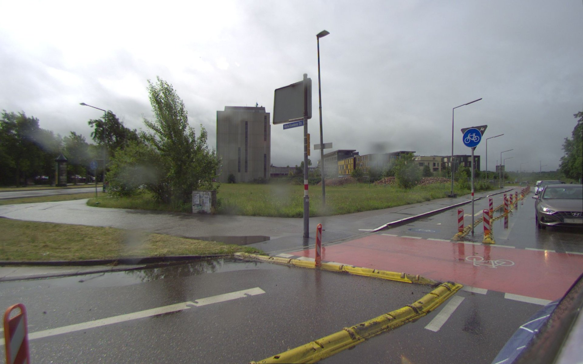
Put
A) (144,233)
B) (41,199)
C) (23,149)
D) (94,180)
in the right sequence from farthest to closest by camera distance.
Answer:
(23,149), (41,199), (94,180), (144,233)

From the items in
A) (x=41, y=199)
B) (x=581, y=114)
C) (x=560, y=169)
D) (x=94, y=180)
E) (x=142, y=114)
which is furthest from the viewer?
(x=560, y=169)

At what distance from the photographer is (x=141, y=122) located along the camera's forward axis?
14630 millimetres

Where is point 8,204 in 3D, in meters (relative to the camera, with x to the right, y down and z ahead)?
(-17.98, 1.61, 19.43)

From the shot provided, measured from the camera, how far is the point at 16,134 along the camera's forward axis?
53283 mm

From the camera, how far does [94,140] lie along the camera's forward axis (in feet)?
128

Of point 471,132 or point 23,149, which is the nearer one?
point 471,132

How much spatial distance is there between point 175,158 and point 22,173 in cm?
6297

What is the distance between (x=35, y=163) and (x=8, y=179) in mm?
9169

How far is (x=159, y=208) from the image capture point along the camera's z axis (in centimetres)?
1479

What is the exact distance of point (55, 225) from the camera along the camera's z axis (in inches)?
396

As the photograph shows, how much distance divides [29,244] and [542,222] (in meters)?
14.4

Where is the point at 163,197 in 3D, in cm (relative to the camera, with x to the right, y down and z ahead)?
(-696, 103, 1689)

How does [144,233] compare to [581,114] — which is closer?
[144,233]

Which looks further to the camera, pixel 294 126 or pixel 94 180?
pixel 94 180

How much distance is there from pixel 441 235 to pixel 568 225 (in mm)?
4066

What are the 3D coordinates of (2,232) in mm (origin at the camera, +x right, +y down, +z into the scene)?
(-8141, 1474, 8599)

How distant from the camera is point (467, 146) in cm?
951

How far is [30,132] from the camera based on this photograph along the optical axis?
55108 mm

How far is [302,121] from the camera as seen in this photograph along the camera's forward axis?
868cm

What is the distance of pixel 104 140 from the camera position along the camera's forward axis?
38.4m

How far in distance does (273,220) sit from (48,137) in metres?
67.7

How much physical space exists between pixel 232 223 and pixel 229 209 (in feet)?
8.55
